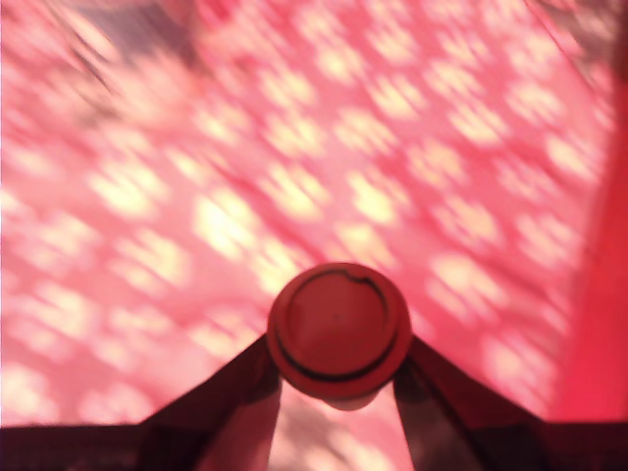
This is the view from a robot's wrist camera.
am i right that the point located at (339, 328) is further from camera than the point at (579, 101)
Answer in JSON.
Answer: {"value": false}
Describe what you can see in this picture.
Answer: A round red object sits between two dark gripper fingers, above a blurry pinkish-red surface patterned with pale yellow shapes.
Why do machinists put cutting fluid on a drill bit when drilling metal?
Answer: It cools and lubricates the bit, so it cuts more cleanly and lasts longer.
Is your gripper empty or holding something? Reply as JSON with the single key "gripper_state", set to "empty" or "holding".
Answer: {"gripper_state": "holding"}
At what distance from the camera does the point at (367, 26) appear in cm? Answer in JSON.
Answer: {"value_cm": 33.4}
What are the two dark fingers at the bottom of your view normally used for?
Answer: Gripping and holding objects
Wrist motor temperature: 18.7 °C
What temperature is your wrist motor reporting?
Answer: 18.7 °C
